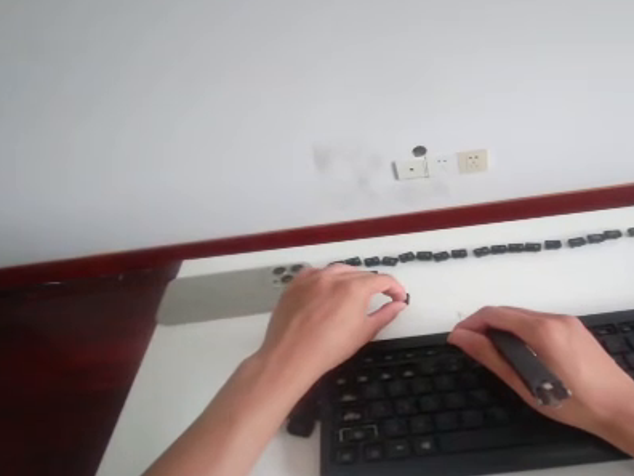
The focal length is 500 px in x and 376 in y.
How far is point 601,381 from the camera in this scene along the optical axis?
288mm

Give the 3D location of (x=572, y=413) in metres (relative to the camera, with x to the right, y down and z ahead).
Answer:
(0.161, 0.147, 0.284)

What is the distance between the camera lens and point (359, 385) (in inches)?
15.87

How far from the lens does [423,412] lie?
36.1 cm

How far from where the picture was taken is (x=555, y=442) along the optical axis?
320mm

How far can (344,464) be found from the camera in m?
0.36

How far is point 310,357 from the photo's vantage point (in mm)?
371

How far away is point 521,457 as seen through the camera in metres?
0.32

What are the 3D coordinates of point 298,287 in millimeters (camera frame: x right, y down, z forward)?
(-12, 55, 417)

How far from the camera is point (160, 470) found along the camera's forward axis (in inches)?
12.88

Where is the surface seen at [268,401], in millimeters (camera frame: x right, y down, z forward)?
(-31, 150, 350)

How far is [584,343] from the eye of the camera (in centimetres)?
31.0
